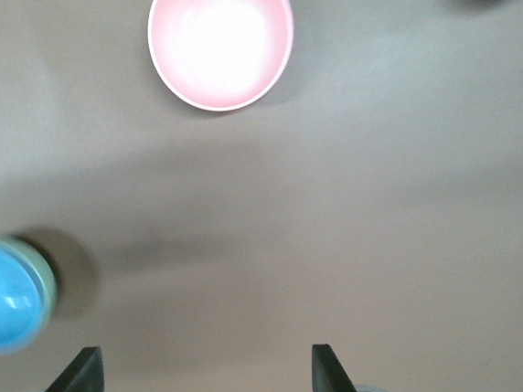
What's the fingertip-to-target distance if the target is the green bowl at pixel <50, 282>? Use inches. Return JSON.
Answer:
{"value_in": 14.2}
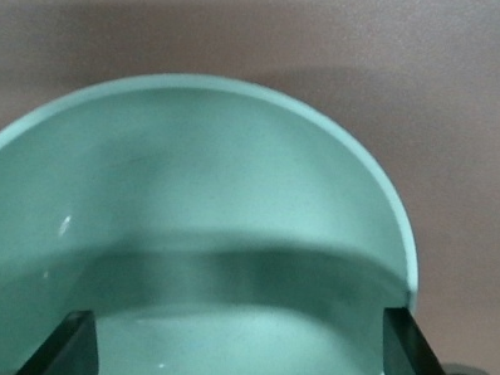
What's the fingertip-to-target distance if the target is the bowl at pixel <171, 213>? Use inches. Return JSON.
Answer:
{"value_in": 1.7}
